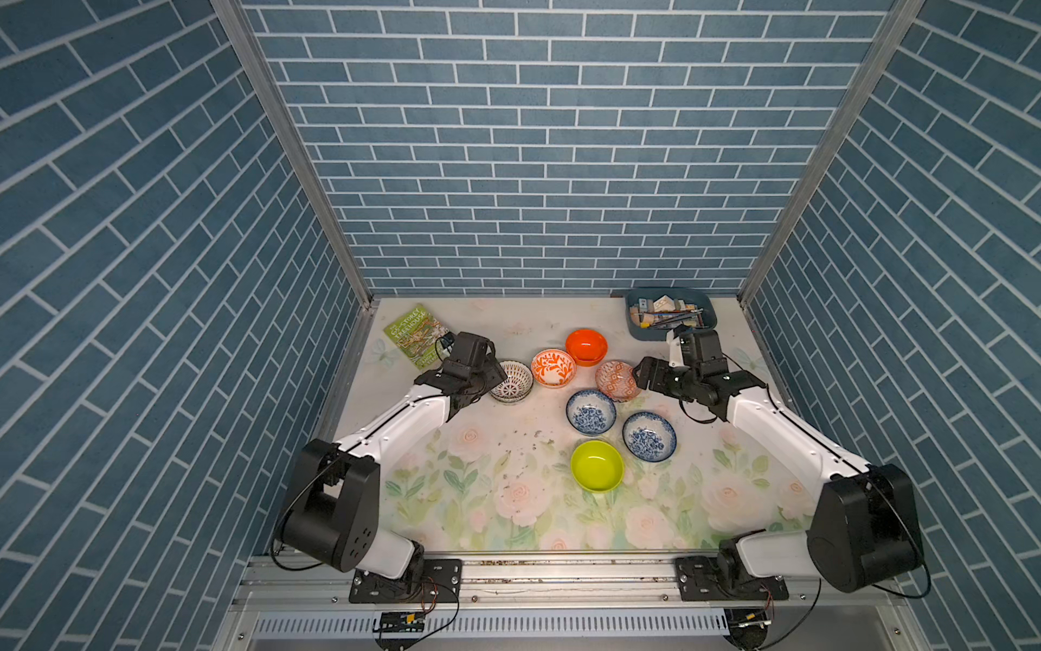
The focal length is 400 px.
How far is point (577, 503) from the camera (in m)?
0.846
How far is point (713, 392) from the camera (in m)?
0.627
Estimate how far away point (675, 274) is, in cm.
121.0
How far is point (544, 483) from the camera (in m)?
0.875
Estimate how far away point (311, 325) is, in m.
0.987
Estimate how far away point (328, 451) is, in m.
0.461
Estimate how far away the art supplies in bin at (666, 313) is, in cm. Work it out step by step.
Real size ≈ 21.8 cm
Opposite edges: (629, 313), (703, 313)
Apparent size = 703 − 629 = 74 px
Distance = focal length × real size / apparent size = 400 × 21.8 / 74 = 117.8 cm
